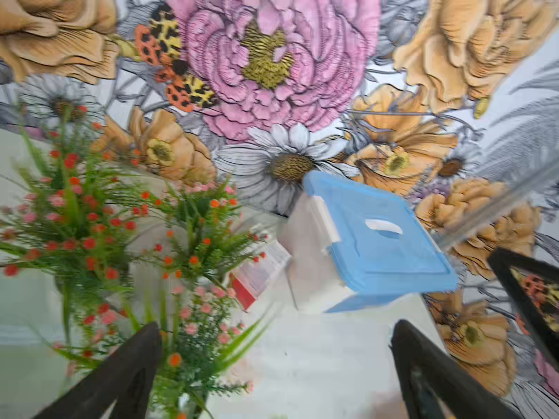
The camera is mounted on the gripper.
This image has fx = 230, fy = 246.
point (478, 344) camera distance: 634 mm
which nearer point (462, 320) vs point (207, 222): point (207, 222)
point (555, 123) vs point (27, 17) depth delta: 181 mm
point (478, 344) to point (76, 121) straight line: 1059 mm
